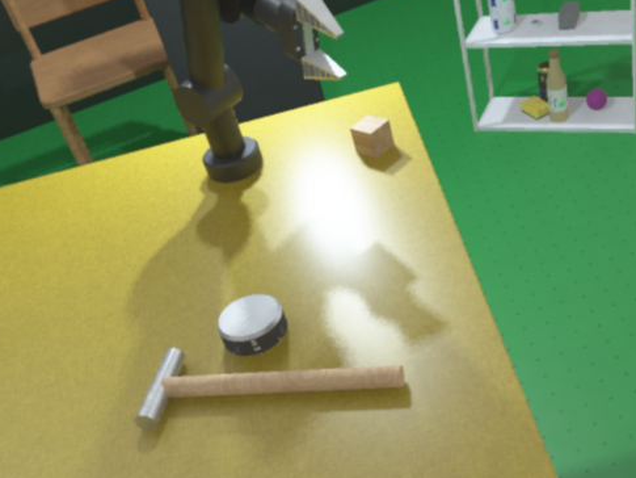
Input: Compute the depth of the spot at pixel (x=308, y=25) in camera coordinates. [meters]
Output: About 1.172 meters
Input: Compute the depth of the spot at pixel (x=169, y=163) in camera coordinates. [meters]
Output: About 1.532 meters
Input: Compute the depth of the hammer seen at (x=253, y=384) in camera coordinates. [meters]
Output: About 0.992 meters
Input: Compute the depth of the spot at pixel (x=168, y=365) in camera coordinates. [meters]
Output: About 1.053 meters
